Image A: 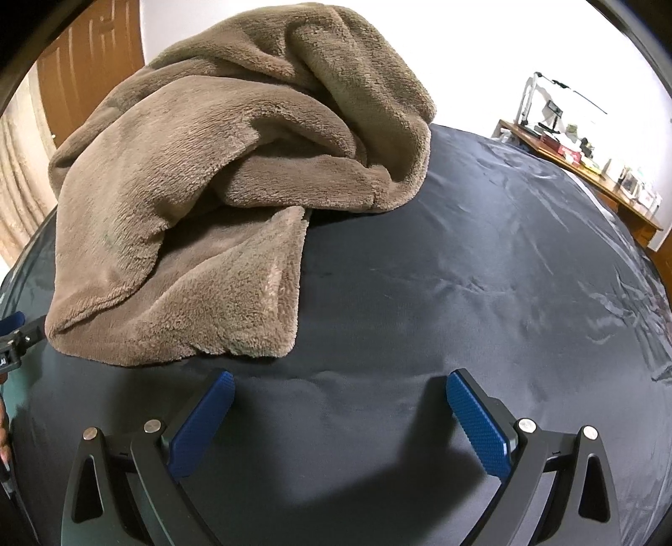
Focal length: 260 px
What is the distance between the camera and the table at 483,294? Roughly 0.146m.
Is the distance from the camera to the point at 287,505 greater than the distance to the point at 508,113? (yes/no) No.
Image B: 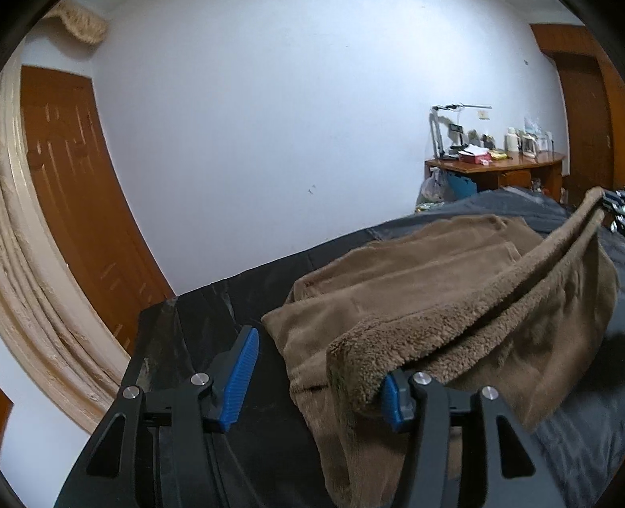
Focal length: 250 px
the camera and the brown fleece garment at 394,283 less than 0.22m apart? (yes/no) No.
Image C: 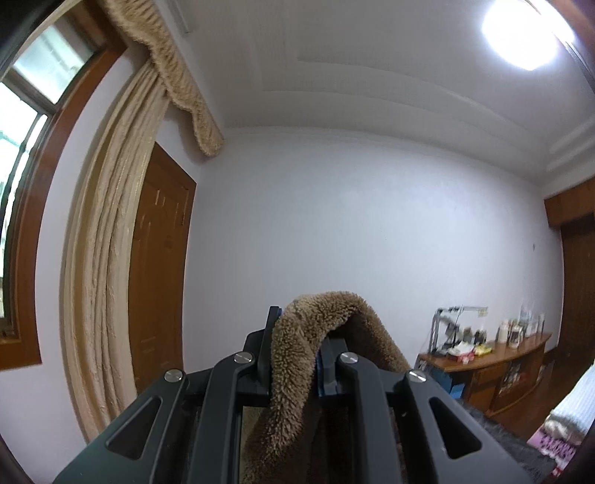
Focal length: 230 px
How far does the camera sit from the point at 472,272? Roughly 1.735m.
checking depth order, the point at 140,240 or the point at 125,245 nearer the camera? The point at 125,245.
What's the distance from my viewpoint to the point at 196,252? Roughly 1.877m.
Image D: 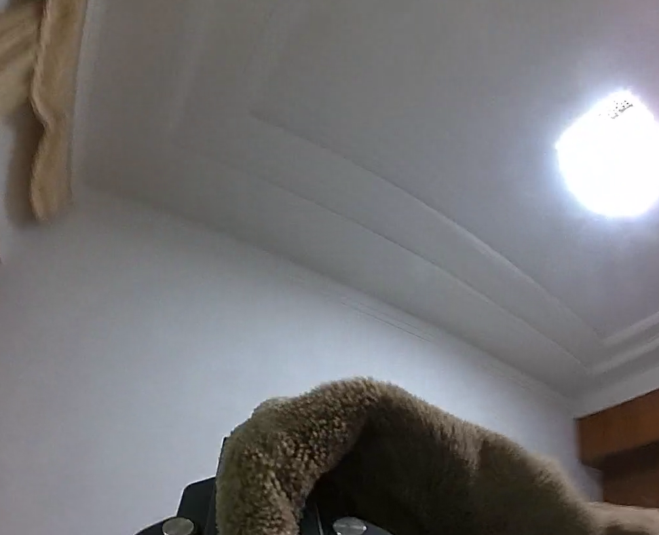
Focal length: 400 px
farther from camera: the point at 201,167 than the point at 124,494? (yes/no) Yes.
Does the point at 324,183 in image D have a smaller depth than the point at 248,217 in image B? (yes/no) No.
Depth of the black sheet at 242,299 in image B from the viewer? Roughly 0.419m.
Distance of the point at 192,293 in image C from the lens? Roughly 1.813m.
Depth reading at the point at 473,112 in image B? Roughly 1.510m.
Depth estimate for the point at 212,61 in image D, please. Roughly 1.522m.
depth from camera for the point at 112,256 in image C Roughly 0.778m.
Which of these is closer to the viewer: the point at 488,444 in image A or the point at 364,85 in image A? The point at 488,444 in image A.
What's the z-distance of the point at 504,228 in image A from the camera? Roughly 0.187m.
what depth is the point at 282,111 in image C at Roughly 1.813m.
